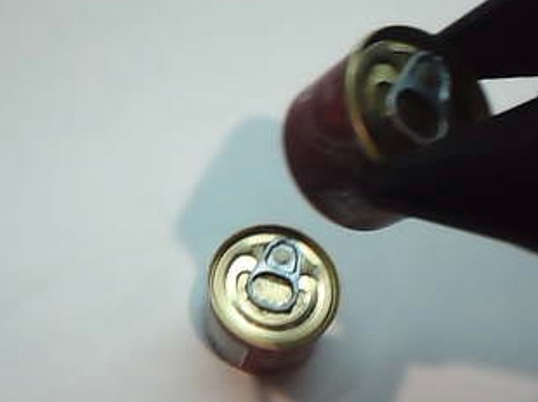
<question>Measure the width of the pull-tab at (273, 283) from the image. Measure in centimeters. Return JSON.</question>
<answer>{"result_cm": 1.9}</answer>
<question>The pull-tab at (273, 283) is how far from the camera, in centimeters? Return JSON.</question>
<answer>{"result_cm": 31.3}</answer>
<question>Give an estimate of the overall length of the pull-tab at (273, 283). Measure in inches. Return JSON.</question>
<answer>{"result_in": 1.2}</answer>
